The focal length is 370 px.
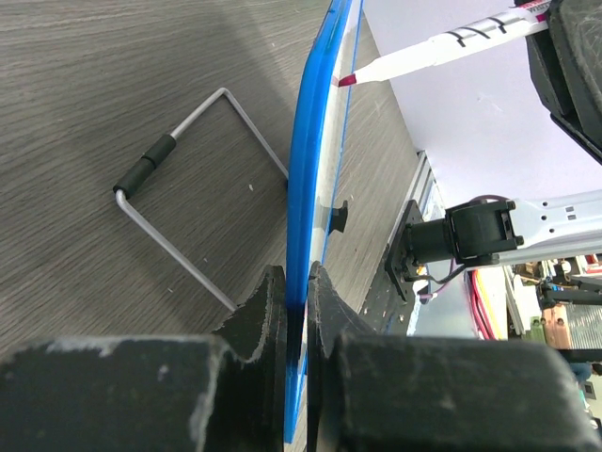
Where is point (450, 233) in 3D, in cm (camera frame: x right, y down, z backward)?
(20.6, 0.7, -51.2)

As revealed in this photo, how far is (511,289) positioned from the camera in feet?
4.400

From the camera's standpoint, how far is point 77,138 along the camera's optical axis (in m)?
0.195

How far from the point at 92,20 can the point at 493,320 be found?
101.7 centimetres

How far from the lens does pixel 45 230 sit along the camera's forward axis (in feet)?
0.569

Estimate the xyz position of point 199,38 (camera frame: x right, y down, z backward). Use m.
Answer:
(-0.081, -0.150, -0.290)

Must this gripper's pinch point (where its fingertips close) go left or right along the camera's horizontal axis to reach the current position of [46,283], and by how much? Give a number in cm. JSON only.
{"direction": "left", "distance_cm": 11.5}

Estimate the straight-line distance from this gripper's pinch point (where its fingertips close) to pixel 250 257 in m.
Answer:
0.142

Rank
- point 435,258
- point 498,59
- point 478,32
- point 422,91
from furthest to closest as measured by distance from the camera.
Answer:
point 422,91
point 498,59
point 435,258
point 478,32

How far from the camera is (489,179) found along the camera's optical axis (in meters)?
0.802

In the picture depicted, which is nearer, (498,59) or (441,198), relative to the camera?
(498,59)

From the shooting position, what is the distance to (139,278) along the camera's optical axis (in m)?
0.208

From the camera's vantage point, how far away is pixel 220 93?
0.968 feet

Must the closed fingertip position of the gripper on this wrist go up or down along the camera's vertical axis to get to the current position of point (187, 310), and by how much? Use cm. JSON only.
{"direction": "down", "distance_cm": 3.3}

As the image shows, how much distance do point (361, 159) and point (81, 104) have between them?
37.1 cm

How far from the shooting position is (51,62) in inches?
7.55

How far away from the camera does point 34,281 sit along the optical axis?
0.543ft

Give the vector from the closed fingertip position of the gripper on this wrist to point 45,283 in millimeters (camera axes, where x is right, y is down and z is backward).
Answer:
(-115, 8, -20)

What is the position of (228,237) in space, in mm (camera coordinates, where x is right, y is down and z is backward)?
(-54, 7, -271)

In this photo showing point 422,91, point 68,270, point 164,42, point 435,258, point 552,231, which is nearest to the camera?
point 68,270

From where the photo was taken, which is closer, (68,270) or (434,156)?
(68,270)

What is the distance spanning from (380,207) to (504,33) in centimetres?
40.6

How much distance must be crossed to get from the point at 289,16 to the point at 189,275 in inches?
13.21

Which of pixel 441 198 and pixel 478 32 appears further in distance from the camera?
pixel 441 198

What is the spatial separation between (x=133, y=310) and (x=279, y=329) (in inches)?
5.75

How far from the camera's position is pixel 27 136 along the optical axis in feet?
0.576

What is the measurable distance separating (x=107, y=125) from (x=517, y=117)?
29.15 inches
